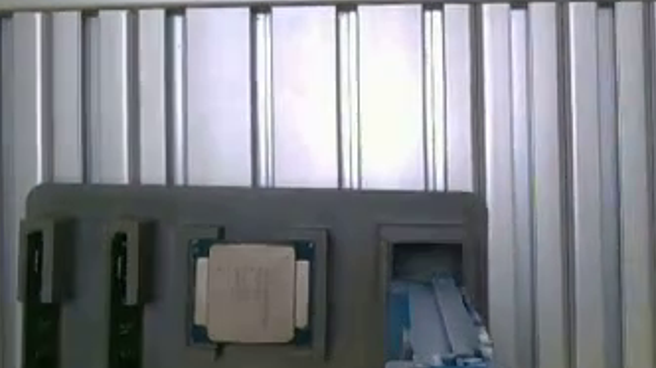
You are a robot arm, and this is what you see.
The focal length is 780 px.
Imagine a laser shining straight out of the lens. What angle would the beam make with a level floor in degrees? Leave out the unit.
85

